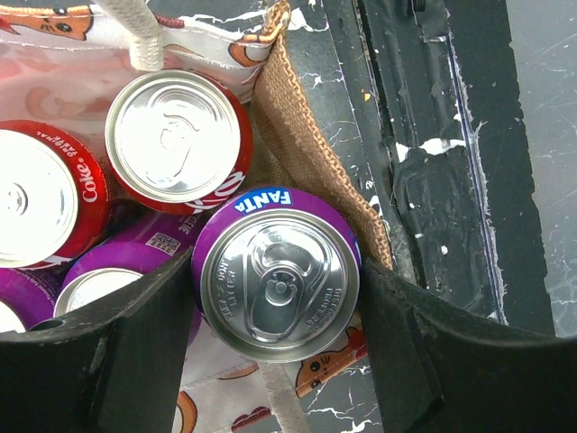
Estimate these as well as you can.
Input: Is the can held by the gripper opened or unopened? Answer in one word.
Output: Unopened
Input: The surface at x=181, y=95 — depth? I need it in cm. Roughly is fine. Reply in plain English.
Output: The depth at the surface at x=181, y=95 is 14 cm.
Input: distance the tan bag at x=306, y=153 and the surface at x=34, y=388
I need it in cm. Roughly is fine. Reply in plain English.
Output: Measured point to point, the tan bag at x=306, y=153 and the surface at x=34, y=388 are 11 cm apart.
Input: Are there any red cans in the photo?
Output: Yes, there are.
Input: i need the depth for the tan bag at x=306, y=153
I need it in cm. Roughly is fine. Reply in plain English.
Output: The tan bag at x=306, y=153 appears at a camera distance of 14 cm.
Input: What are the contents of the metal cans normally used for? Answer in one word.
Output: Drinking
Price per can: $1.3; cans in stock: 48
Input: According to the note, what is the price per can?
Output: The price per can is $1.3.
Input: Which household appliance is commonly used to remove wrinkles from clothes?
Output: A clothes iron
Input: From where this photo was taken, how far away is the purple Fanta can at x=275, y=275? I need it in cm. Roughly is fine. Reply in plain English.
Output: Relative to the camera, the purple Fanta can at x=275, y=275 sits at a depth of 12 cm.
